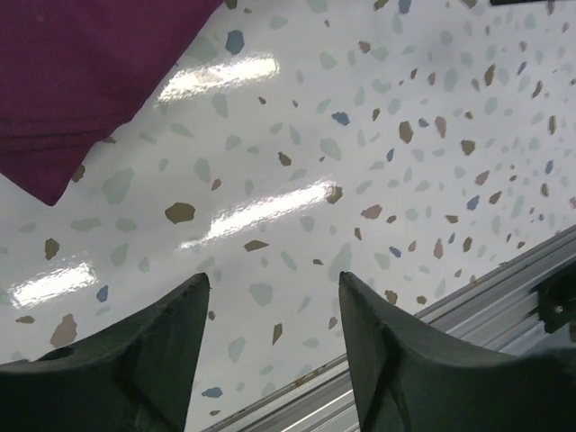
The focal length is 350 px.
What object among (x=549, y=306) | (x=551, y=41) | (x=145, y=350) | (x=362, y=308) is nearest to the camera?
(x=145, y=350)

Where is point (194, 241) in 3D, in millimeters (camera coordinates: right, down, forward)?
(-68, 16, 240)

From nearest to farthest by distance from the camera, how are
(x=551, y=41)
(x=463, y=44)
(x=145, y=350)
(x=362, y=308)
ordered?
(x=145, y=350), (x=362, y=308), (x=463, y=44), (x=551, y=41)

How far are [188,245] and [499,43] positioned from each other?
1.085 ft

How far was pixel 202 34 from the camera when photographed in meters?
0.218

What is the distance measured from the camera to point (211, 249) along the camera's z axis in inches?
9.67

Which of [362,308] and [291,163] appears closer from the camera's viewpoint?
[362,308]

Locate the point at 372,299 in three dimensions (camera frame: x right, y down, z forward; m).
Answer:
(0.025, 0.025, 0.111)

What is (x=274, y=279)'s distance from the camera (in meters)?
0.270

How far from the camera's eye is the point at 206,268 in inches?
9.71

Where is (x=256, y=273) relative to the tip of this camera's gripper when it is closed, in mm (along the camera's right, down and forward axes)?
(-20, 16, 115)

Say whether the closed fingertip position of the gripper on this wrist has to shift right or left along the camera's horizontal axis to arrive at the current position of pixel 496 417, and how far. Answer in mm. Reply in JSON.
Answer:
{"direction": "right", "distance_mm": 34}

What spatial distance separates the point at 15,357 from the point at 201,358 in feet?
0.367

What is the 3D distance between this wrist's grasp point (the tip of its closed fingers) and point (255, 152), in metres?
0.122

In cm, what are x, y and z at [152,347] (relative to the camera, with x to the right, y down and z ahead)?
(-3.4, 3.1, 8.4)

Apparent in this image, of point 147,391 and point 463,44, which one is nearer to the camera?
point 147,391

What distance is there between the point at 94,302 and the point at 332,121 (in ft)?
0.676

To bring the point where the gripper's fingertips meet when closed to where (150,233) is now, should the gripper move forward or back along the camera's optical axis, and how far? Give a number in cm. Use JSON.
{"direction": "forward", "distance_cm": 7.9}

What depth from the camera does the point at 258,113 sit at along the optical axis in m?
0.242

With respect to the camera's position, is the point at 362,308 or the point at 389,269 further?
the point at 389,269

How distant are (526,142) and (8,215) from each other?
0.447 meters

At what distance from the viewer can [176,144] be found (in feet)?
0.734

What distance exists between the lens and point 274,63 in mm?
240

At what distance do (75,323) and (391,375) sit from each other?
0.216m

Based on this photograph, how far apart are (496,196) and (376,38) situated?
8.17 inches

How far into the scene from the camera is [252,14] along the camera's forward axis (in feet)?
0.749

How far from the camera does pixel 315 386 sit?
0.307 m
